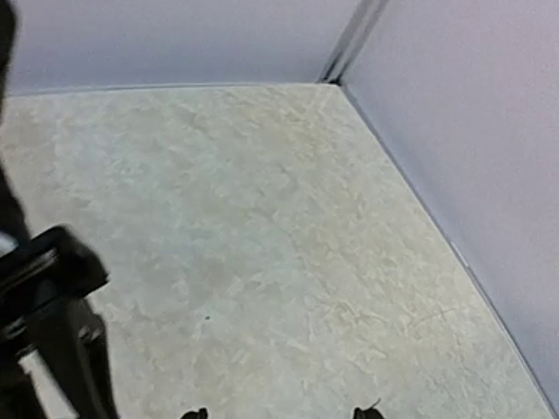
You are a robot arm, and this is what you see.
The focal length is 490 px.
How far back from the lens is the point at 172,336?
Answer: 0.449 m
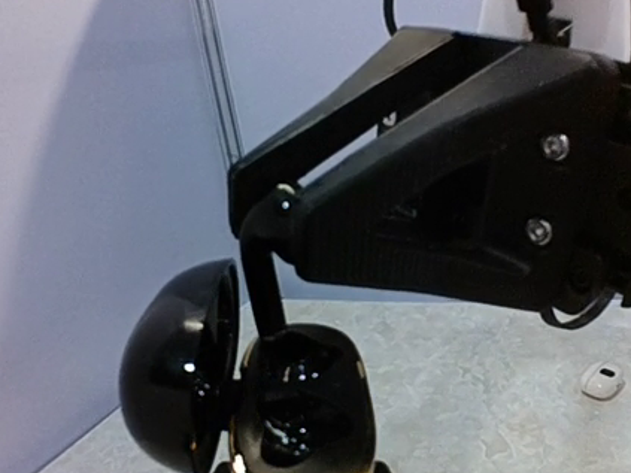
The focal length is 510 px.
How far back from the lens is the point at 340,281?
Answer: 0.093 m
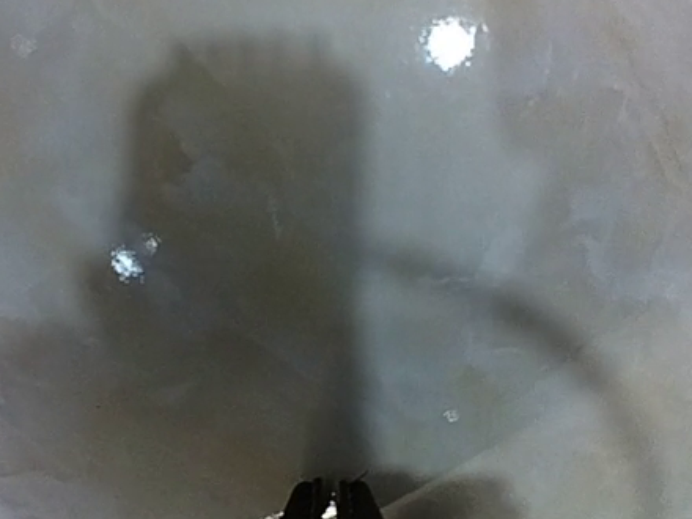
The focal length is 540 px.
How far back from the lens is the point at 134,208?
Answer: 0.082 m
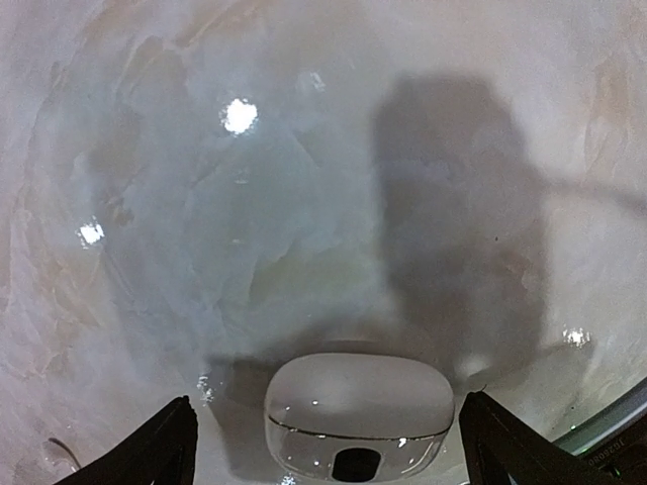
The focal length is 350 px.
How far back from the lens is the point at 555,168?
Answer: 0.079 m
